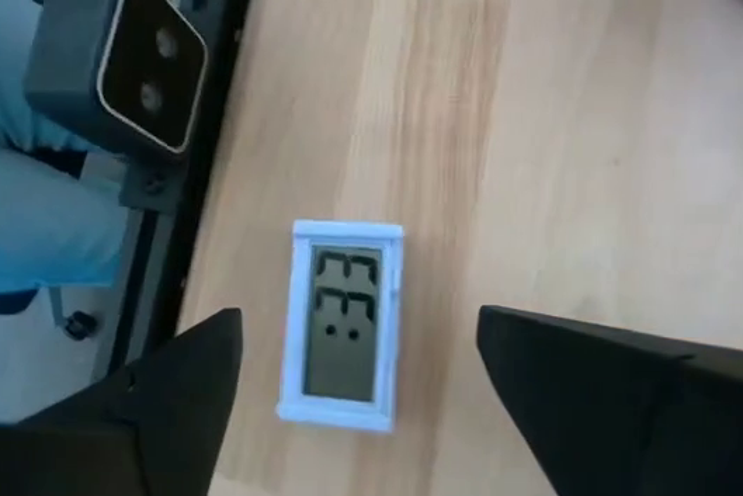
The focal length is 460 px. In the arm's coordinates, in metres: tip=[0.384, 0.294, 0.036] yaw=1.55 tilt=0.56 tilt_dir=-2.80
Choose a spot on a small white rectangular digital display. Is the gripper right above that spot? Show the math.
Small white rectangular digital display: at (344, 322)
Where the gripper would land: (380, 327)
Gap right in the image: about -0.011 m
Gap up in the image: about 0.001 m
Image right, in the arm's axes = (cos(yaw), sin(yaw)) = (cos(1.55), sin(1.55)) = (0.021, 1.000)
Image up, in the arm's axes = (-sin(yaw), cos(yaw)) = (-1.000, 0.021)
Move = gap right * image right + gap up * image up = -0.011 * (0.021, 1.000) + 0.001 * (-1.000, 0.021) = (-0.001, -0.011) m
New position = tip + move = (0.384, 0.294) + (-0.001, -0.011) = (0.383, 0.283) m
Distance to move = sqrt((-0.001)^2 + (-0.011)^2) = 0.011 m
Lined up (within 0.02 m)? 0.011 < 0.02, so yes
